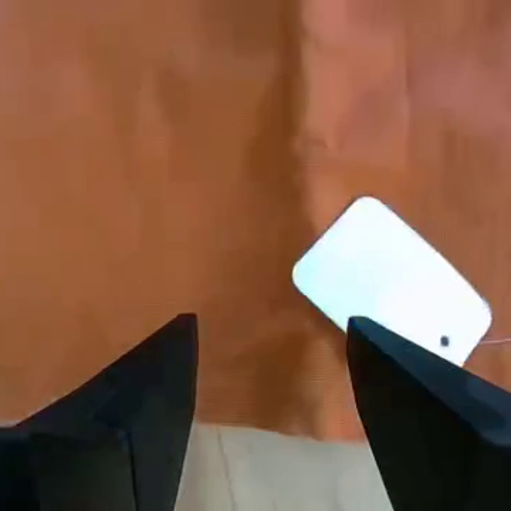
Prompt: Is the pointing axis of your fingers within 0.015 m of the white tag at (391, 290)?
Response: no

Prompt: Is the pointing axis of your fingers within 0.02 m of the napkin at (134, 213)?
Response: no

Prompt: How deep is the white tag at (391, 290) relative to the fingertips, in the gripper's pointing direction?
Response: 0.027 m

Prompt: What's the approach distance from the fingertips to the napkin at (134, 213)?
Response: 0.047 m

